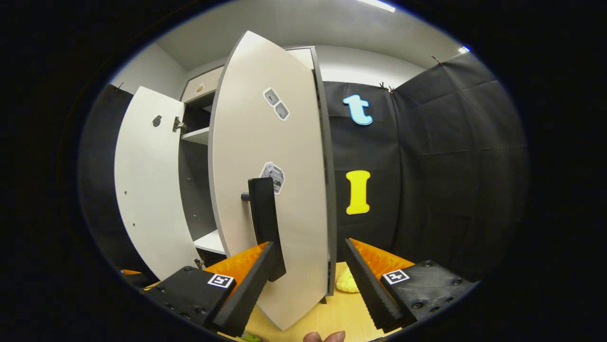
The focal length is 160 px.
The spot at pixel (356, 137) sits 957mm from the camera.
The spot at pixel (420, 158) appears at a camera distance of 755mm.
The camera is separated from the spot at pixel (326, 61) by 1264mm.
